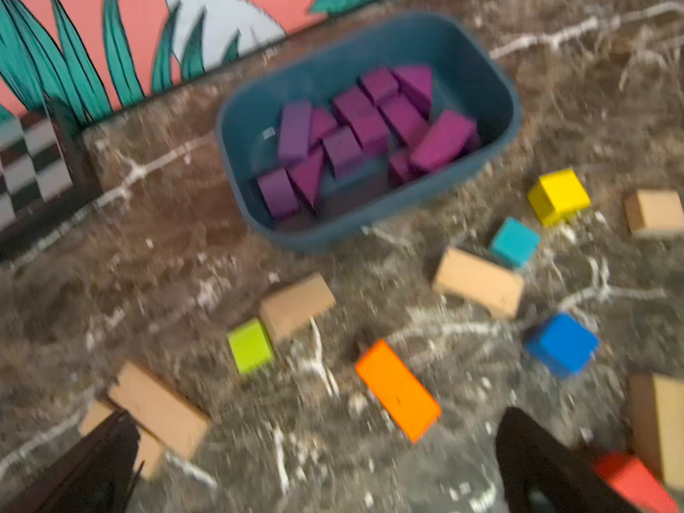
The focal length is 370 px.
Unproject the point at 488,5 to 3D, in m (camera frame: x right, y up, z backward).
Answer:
(0.168, 0.272, -0.416)

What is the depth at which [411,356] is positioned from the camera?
313 millimetres

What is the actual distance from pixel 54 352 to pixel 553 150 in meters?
0.502

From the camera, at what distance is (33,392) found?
0.326 metres

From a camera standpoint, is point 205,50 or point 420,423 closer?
point 420,423

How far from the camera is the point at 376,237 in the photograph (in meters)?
0.345

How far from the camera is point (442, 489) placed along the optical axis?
28.6 centimetres

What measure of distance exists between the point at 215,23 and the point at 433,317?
390 millimetres

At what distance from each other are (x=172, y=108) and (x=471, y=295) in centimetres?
37.0

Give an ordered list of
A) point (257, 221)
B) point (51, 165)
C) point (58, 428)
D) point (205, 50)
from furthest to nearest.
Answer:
1. point (205, 50)
2. point (51, 165)
3. point (58, 428)
4. point (257, 221)

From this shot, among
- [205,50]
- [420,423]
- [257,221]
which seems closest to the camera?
[420,423]

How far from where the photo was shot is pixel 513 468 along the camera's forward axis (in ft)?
0.318

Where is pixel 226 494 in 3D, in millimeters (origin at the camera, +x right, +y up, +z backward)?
(-89, -168, -294)

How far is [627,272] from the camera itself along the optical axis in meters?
0.321

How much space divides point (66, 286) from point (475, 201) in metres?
0.405

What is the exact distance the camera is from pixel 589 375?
301mm

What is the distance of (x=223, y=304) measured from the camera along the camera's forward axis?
337 millimetres

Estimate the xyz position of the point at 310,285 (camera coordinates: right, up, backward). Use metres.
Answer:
(-0.029, -0.022, -0.329)

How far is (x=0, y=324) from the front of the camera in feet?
1.141

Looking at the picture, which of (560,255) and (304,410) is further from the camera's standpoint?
(560,255)

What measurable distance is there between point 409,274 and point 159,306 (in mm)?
232

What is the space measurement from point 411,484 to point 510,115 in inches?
10.89

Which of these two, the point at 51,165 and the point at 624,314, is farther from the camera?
the point at 51,165
